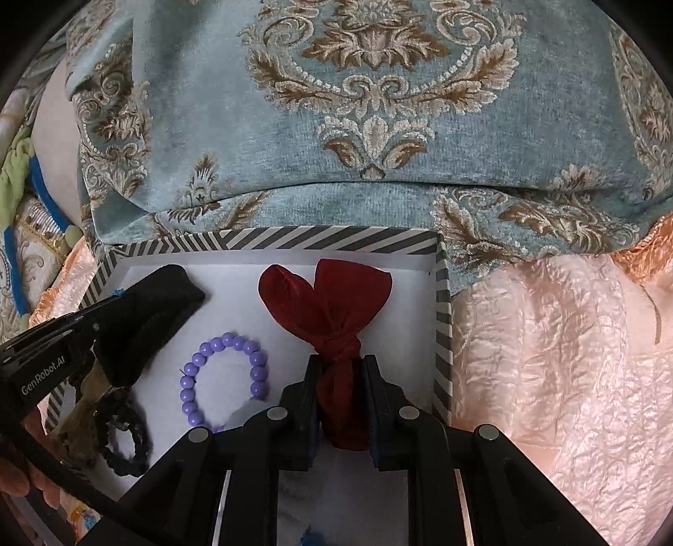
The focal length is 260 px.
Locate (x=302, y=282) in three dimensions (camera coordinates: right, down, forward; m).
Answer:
(-0.017, -0.008, 0.123)

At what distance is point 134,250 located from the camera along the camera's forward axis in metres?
0.204

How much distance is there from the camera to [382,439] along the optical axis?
0.067 meters

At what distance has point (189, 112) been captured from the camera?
0.170m

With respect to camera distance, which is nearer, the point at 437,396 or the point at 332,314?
the point at 437,396

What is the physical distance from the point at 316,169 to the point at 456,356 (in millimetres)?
161

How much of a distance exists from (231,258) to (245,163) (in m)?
0.085

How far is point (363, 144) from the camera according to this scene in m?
0.162

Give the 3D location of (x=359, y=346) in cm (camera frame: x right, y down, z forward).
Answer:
(1.0, 2.2, 11.9)

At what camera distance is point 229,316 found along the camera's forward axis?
167mm

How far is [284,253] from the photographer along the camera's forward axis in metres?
0.171

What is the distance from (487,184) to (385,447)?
0.611ft

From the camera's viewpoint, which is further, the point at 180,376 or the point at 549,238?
the point at 180,376

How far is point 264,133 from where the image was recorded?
0.564 feet

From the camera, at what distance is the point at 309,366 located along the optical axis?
0.103 m

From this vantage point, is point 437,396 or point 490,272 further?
point 490,272

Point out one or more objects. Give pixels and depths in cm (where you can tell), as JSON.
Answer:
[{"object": "dark red fabric bow", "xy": [332, 303], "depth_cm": 12.7}, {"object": "purple bead bracelet", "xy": [223, 378]}]

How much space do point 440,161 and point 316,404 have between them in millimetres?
173
